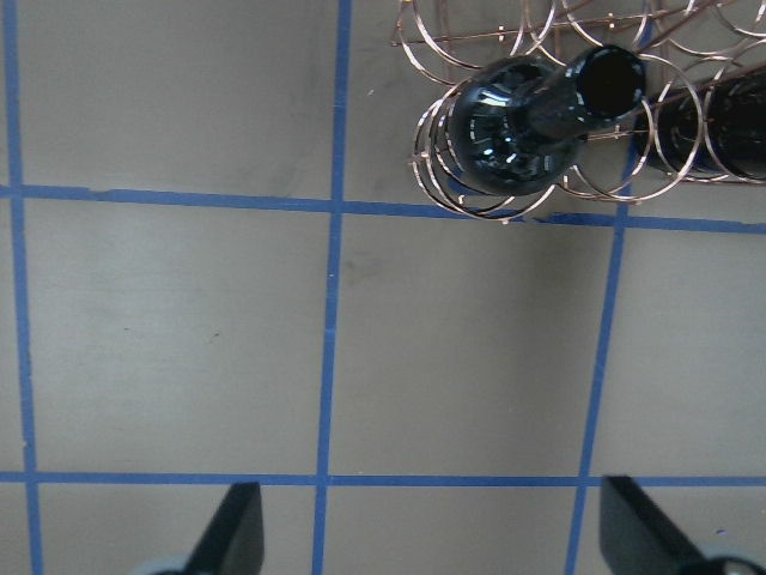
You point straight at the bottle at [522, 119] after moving 50 mm to the right and 127 mm up.
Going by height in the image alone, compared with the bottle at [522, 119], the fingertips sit lower.
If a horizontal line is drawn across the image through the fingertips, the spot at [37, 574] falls below it.
